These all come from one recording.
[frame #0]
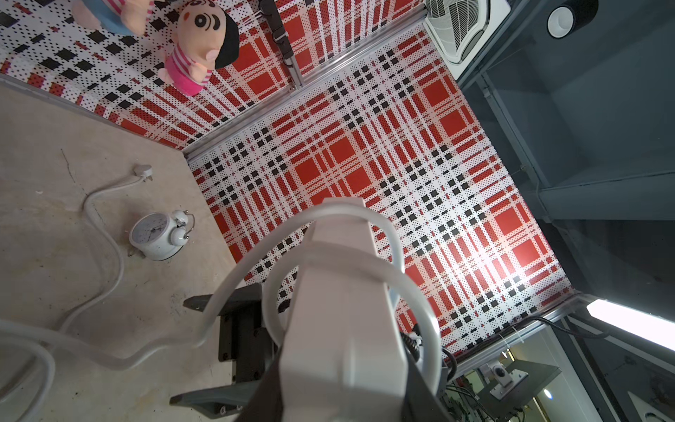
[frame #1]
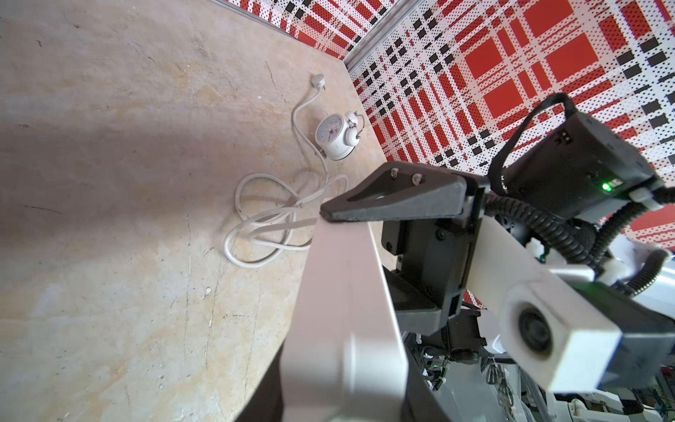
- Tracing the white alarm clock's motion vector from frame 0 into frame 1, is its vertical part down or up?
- Up.
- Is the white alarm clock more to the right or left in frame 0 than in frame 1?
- Left.
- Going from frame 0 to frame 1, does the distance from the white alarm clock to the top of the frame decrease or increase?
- Decrease.
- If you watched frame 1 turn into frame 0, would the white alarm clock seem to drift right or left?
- Left.
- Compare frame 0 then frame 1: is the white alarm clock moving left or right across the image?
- Right.
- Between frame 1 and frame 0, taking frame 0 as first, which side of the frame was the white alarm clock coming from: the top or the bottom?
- The bottom.
